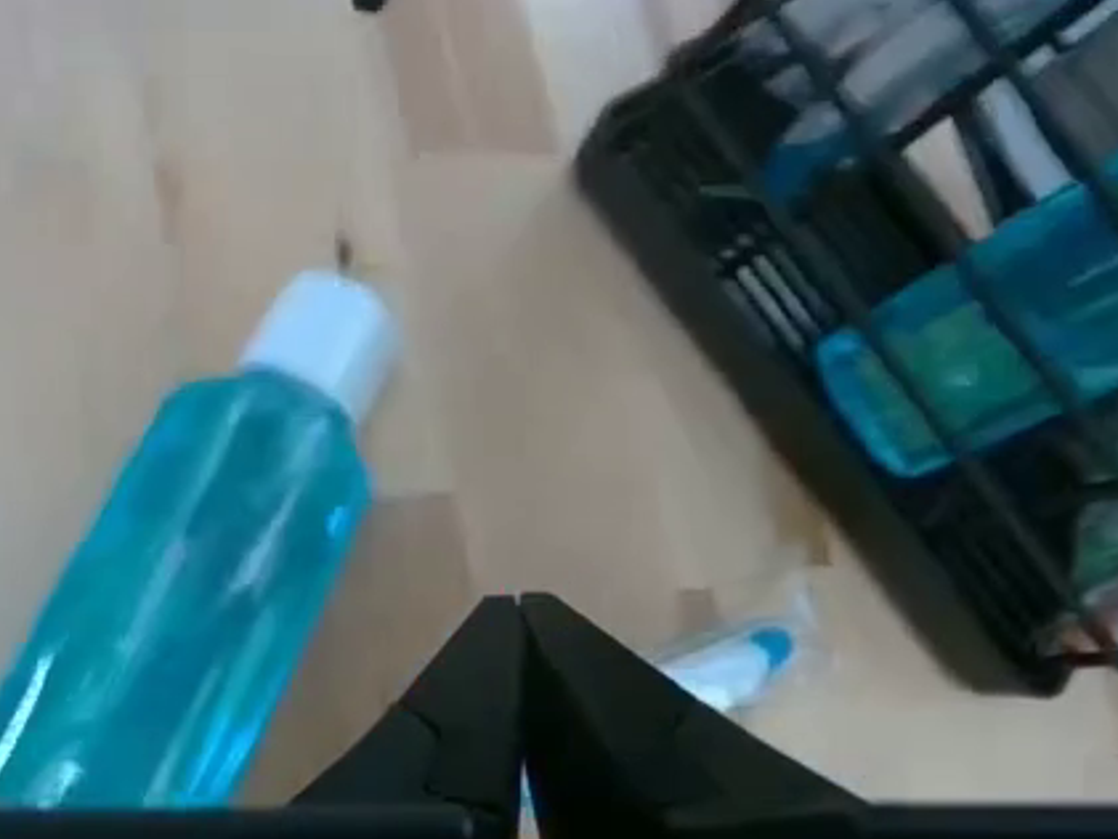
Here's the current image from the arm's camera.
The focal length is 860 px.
In this photo, with respect to the white cap at (325, 338), does the bottle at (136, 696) appear left or right?
Answer: Left
Which way in the image, up or down, should the robot move the bottle to put it at the white cap at (325, 338)?
Answer: Up
Given a 1 centimeter finger opening, is the white cap at (325, 338) too wide? True or false?
Answer: True
